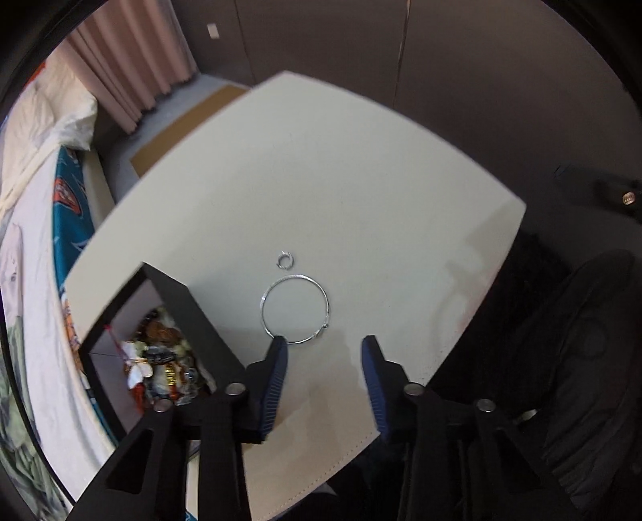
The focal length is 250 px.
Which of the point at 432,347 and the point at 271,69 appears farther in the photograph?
the point at 271,69

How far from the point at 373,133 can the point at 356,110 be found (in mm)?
44

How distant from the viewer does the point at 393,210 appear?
0.194 m

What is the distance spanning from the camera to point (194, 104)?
0.957m

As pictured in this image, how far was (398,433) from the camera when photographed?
63 mm

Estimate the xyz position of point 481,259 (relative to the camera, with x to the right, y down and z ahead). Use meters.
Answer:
(0.131, -0.015, 0.175)

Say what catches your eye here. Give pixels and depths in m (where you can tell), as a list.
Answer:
- small silver ring (286, 261)
- thin silver bangle (295, 309)
- dark wall (441, 60)
- black open box (161, 341)
- cream table (361, 180): 0.204 m

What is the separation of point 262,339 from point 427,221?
0.527 feet

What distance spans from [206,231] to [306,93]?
0.214m

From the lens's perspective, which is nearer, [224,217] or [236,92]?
[224,217]

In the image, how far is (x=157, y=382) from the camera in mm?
145

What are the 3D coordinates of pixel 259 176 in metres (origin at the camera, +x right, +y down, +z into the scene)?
(-0.060, -0.096, 0.213)

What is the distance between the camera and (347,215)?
0.195 metres

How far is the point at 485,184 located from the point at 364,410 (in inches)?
9.12

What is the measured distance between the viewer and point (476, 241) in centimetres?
18.0

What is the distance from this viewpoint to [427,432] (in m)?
0.055

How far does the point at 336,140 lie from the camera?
22.0 centimetres

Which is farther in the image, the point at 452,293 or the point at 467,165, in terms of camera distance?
the point at 467,165
